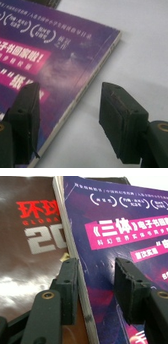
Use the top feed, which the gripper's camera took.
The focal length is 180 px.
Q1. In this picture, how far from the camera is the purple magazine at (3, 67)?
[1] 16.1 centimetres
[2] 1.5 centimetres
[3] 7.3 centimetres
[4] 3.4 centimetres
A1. [1] 16.1 centimetres

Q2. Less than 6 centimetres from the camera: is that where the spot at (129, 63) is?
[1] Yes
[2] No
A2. [2] No

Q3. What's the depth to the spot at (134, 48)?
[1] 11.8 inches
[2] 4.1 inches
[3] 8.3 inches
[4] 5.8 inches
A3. [4] 5.8 inches

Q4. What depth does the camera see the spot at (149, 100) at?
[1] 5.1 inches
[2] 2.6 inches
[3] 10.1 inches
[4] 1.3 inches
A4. [1] 5.1 inches

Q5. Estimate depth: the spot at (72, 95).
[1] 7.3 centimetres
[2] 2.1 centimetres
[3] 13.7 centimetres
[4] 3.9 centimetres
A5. [3] 13.7 centimetres

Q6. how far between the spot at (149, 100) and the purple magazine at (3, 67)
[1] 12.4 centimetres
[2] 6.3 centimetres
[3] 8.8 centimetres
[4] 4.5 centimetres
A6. [1] 12.4 centimetres

